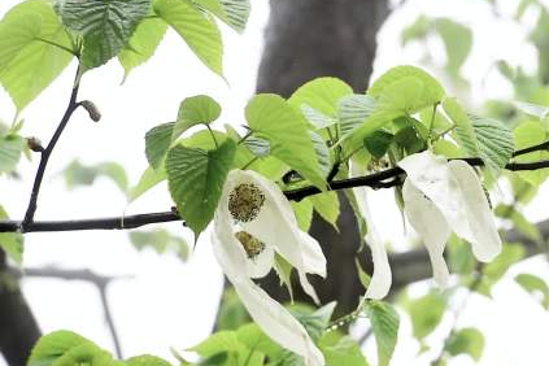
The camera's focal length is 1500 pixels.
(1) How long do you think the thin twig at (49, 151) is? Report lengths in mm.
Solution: 117mm or so.
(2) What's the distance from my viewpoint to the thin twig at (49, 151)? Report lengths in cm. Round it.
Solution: Looks like 103cm.
